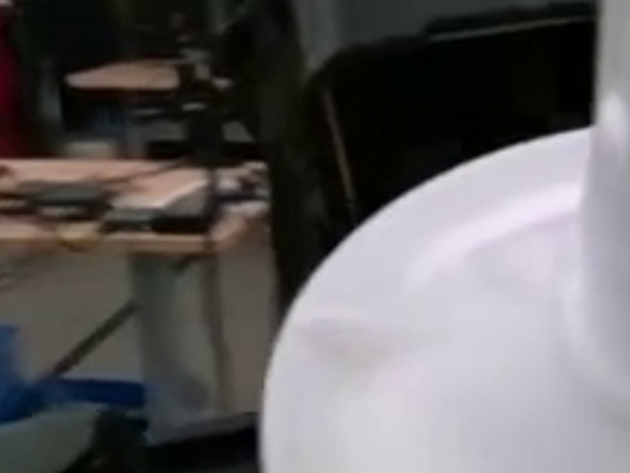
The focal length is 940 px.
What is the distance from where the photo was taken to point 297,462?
2.46 inches

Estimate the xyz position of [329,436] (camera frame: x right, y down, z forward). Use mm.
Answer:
(1, 13, 63)

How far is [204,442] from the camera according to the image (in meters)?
0.133

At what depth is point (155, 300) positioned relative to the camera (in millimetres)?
2491

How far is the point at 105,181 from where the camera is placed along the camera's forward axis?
2.443 metres

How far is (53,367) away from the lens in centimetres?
331.3

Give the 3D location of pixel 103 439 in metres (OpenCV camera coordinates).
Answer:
(-0.026, 0.026, 0.129)

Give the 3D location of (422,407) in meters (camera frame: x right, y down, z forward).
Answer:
(0.007, 0.011, 0.061)

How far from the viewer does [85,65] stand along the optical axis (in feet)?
17.565

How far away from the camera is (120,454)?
128 mm

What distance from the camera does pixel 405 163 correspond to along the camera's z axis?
116 mm

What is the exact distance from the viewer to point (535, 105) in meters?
0.118
